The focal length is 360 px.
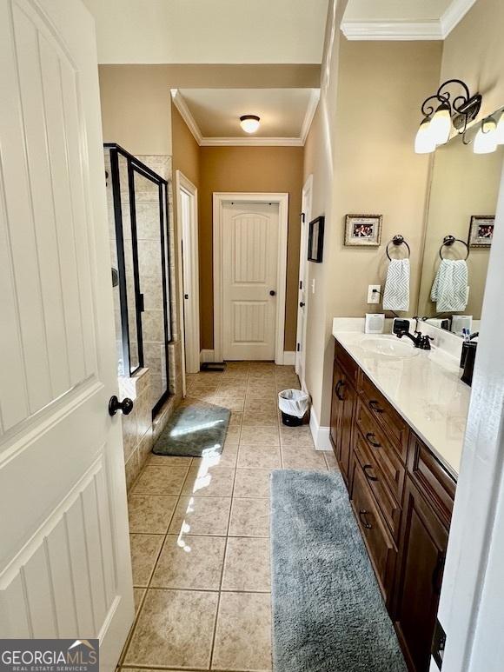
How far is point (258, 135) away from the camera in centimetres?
394

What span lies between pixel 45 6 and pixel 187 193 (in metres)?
2.95

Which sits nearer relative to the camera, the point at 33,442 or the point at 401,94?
the point at 33,442

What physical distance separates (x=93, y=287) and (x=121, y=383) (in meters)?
1.38

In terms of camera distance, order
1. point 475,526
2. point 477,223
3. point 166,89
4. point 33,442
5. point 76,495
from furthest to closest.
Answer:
point 166,89
point 477,223
point 76,495
point 33,442
point 475,526

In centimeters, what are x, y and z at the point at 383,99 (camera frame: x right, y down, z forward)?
(79, -142, 216)

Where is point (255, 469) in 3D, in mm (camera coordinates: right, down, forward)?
(26, 898, 2430)

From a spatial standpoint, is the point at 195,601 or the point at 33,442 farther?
the point at 195,601

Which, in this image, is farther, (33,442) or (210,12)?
(210,12)

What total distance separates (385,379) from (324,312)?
99cm

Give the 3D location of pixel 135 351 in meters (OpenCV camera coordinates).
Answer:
(-0.83, 0.11, 2.58)

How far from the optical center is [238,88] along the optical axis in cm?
286

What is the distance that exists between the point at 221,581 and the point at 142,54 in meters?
3.51

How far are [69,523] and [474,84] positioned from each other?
98.9 inches

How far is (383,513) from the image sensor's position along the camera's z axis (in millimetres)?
1440

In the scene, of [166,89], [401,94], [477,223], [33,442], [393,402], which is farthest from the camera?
[166,89]

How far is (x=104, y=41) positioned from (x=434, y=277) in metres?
2.92

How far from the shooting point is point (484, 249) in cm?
176

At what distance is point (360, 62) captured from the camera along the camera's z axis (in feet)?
6.98

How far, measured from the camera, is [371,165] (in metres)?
2.23

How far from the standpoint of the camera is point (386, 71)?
84.1 inches

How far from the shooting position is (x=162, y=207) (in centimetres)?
294

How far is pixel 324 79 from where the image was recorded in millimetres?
2633
